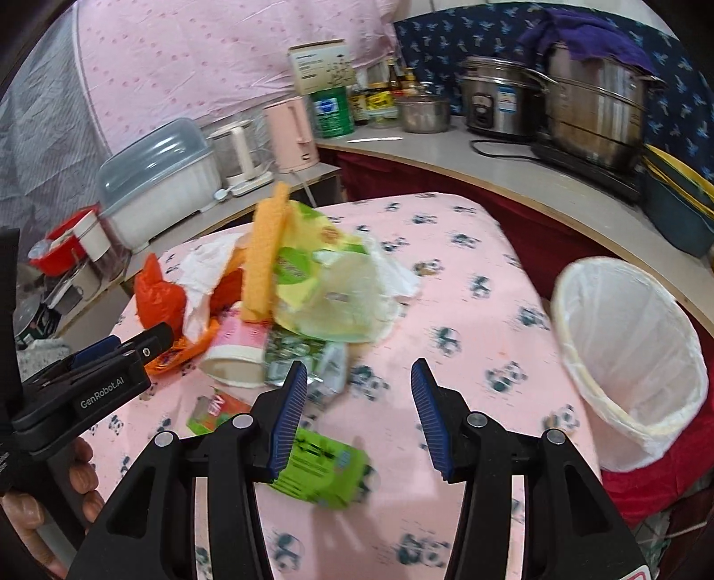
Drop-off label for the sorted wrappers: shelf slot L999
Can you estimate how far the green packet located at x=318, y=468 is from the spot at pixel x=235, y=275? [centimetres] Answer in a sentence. The real-world distance between the spot at pixel x=235, y=275 and the green packet located at x=318, y=468 is approximately 23.3 centimetres.
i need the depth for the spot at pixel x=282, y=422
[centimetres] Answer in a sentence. The spot at pixel x=282, y=422 lies at roughly 8.1 centimetres from the camera.
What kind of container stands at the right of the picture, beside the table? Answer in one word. Bin
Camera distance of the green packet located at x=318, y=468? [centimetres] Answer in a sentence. The distance from the camera to the green packet located at x=318, y=468 comes out to 16.7 centimetres.
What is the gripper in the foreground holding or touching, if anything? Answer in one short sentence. The gripper's jaws are open and it isn't holding anything.
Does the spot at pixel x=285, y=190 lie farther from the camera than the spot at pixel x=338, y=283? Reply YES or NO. YES
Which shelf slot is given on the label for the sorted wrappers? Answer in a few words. Shelf slot L999
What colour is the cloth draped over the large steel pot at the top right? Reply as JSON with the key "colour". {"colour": "purple"}
